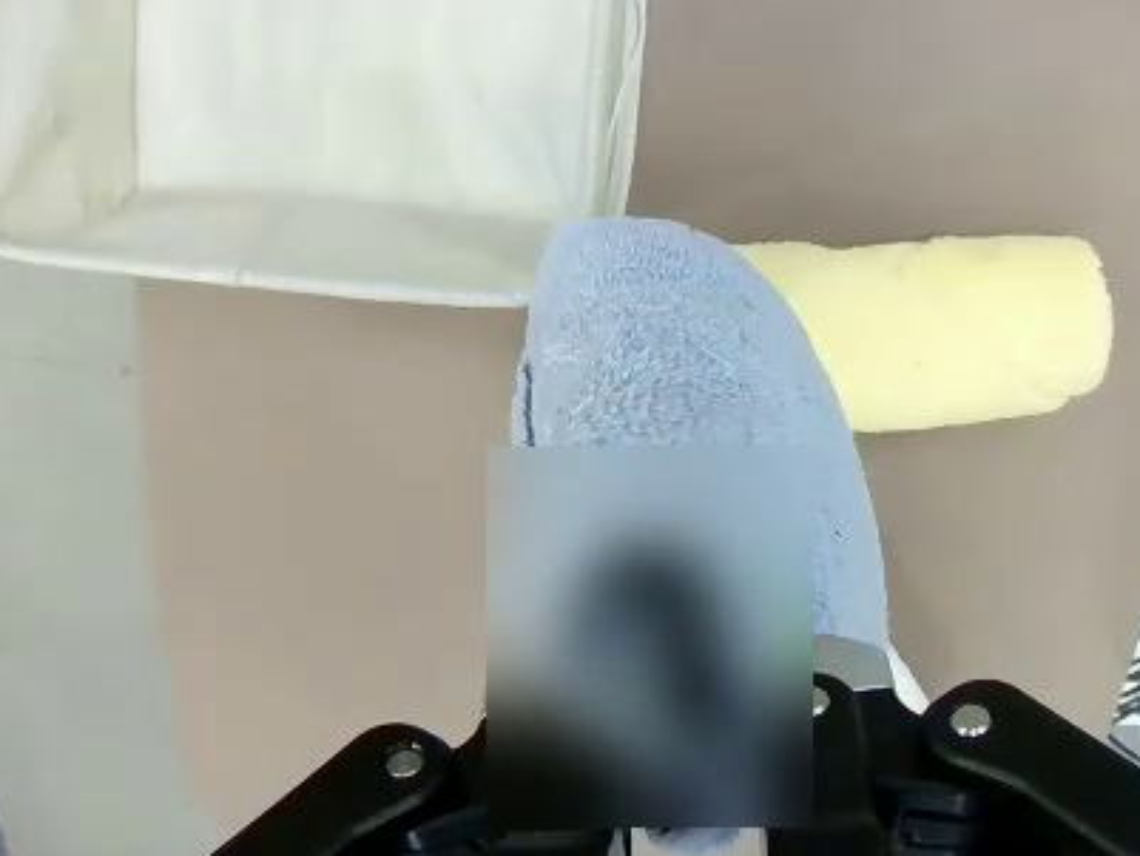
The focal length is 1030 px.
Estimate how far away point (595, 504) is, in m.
0.096
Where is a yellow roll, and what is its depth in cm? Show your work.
Pixel: (936, 334)
Opposite edges: (925, 242), (930, 424)
Apparent size = √((930 - 925)² + (424 - 242)²) = 182 px
Real size ≈ 8.1 cm
Depth = focal length · real size / apparent size = 1030 · 8.1 / 182 = 45.8 cm
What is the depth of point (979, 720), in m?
0.100
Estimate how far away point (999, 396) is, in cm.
43.3
